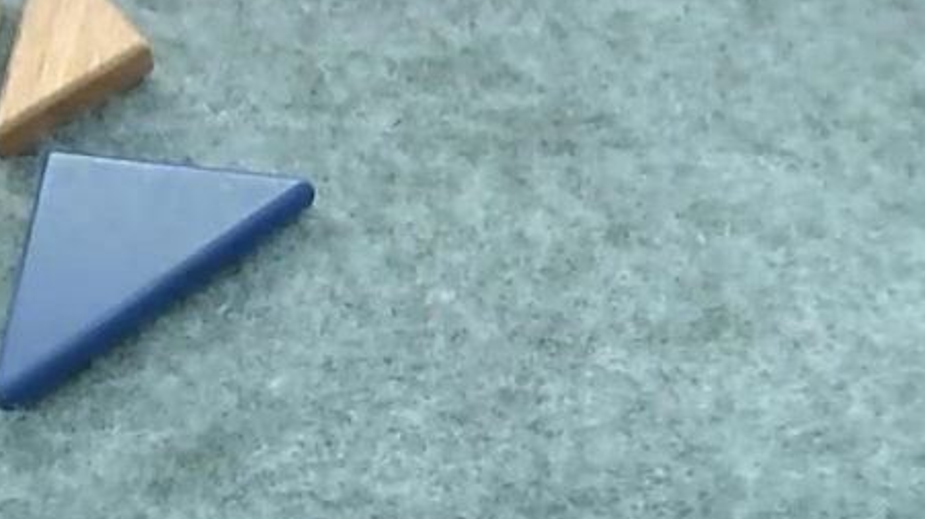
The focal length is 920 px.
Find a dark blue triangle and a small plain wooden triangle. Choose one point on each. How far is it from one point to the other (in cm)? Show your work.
Dark blue triangle: at (130, 232), depth ≈ 15.9 cm
Small plain wooden triangle: at (78, 52), depth ≈ 17.1 cm
Offset across the image ≈ 3.7 cm
Depth offset = 17.1 - 15.9 = 1.2 cm
Straight-line distance = √(offset across the image² + depth offset²) = √(3.7² + 1.2²) = 3.9 cm
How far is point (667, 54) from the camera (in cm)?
18.9
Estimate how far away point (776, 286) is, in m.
0.171
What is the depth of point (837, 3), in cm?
19.6
